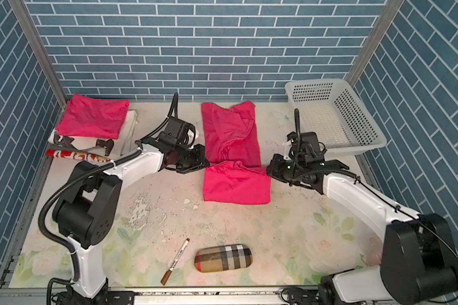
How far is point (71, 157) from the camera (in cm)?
103.8
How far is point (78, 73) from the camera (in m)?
1.158
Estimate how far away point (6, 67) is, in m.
0.874
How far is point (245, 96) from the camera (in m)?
1.254
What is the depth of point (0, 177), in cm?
85.5
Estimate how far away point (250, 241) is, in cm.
86.5
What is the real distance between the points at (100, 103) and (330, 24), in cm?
87.7
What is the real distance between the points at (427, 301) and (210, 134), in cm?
76.7
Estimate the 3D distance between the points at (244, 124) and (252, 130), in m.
0.038
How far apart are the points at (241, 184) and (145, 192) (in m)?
0.320
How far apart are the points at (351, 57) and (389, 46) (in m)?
0.146
